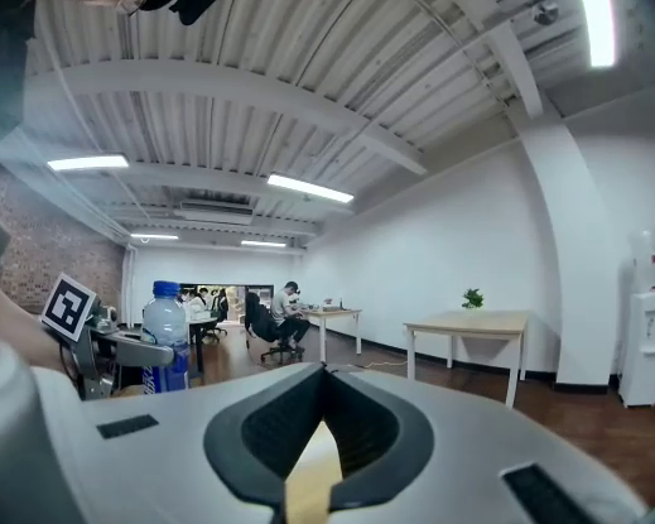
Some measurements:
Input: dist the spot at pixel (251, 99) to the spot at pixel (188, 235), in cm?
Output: ~419.7cm
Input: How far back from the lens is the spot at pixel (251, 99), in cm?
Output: ~128.0cm
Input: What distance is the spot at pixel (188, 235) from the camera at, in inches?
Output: ~166.6in
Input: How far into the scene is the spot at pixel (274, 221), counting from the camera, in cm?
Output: ~466.7cm
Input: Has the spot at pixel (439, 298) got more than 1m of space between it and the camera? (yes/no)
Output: yes
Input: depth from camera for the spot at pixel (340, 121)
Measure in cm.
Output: ~164.3cm
